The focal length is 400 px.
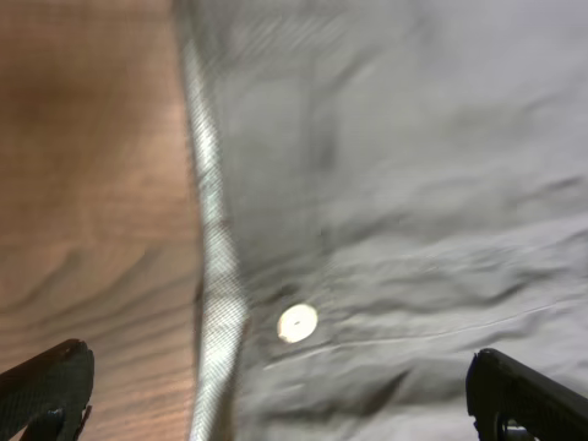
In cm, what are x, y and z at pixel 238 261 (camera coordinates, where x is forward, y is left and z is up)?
(17.3, 2.4, -1.8)

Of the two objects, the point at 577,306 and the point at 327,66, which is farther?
the point at 577,306

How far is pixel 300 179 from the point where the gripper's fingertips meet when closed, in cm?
9.1

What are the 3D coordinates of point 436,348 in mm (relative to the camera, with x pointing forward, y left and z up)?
(218, -78, -70)

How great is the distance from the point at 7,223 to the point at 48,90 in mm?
52

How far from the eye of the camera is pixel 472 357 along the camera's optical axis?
227 mm

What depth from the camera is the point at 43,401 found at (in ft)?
0.24

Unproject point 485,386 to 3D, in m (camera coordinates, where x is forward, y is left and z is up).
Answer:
(0.089, -0.043, -0.037)

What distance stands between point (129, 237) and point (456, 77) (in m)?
0.15

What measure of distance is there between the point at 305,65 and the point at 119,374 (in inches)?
6.06

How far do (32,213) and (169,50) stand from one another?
0.260 feet

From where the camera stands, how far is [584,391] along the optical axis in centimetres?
26.4

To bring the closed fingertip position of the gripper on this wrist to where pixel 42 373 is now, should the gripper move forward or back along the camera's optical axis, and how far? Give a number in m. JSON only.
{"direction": "back", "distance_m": 0.021}

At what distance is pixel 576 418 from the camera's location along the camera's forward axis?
0.06m

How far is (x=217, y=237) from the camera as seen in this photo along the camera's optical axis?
6.58 inches

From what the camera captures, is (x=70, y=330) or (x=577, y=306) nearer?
(x=70, y=330)

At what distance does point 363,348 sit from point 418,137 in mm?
108

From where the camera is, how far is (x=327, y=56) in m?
0.16

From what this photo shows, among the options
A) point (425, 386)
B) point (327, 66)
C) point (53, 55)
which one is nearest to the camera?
point (53, 55)

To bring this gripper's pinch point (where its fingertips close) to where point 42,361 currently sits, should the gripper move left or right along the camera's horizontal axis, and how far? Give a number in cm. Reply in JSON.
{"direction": "left", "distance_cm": 4.6}

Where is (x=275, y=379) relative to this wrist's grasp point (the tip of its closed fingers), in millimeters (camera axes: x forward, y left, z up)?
(101, 6, -45)

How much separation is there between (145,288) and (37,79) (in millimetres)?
88

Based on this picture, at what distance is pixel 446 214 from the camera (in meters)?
0.19

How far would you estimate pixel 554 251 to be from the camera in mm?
220

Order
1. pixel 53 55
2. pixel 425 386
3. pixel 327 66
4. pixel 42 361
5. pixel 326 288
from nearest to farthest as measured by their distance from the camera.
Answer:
pixel 42 361, pixel 53 55, pixel 327 66, pixel 326 288, pixel 425 386

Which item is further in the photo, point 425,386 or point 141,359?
point 425,386

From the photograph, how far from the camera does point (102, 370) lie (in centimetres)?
17.1
